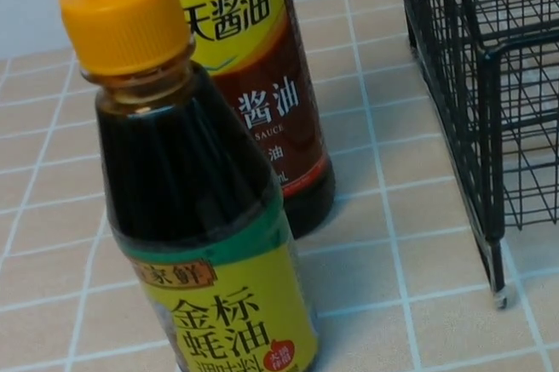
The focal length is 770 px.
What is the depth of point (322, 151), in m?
0.35
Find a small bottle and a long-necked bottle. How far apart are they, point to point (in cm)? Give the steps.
Small bottle: at (196, 233), depth ≈ 23.3 cm
Long-necked bottle: at (256, 71), depth ≈ 30.2 cm
Gap in the image plane ≈ 6.7 cm
Depth gap = 30.2 − 23.3 = 6.9 cm
Distance = √(gap in the image plane² + depth gap²) = √(6.7² + 6.9²) = 9.6 cm
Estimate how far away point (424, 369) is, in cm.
30.1
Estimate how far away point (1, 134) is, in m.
0.48
